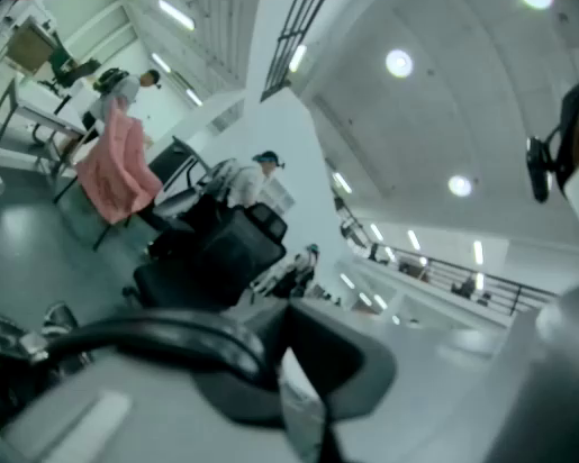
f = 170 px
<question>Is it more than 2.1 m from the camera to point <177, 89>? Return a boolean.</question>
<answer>true</answer>
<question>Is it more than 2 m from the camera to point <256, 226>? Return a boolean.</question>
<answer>false</answer>
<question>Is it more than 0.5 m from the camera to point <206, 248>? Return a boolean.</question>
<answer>true</answer>
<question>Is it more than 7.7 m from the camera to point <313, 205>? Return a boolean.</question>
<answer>false</answer>
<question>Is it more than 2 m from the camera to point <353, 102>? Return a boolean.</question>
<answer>true</answer>
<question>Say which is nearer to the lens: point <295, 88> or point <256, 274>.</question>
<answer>point <256, 274></answer>
